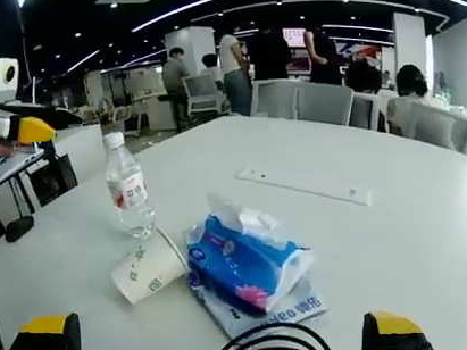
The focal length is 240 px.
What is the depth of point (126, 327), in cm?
25.6
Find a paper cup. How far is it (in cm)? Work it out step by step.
Pixel: (156, 263)
Edge pixels: (134, 251), (163, 286)
Apparent size = √((163 - 134)² + (286 - 251)²) = 45 px
Actual size ≈ 5.4 cm
Distance = focal length × actual size / apparent size = 240 × 5.4 / 45 = 28.8 cm
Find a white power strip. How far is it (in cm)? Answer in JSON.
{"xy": [345, 193], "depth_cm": 43.9}
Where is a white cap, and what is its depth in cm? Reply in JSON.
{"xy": [113, 140], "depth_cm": 32.7}
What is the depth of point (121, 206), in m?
0.37
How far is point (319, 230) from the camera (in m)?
0.36
